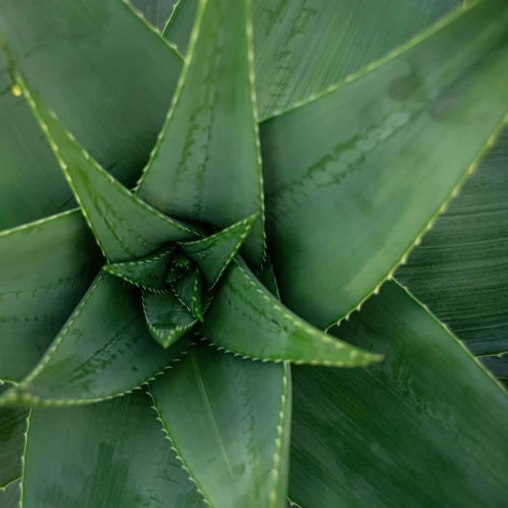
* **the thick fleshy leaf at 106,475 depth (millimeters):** 362
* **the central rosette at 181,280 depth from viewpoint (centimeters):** 33.6
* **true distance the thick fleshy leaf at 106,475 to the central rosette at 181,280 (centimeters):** 11.0
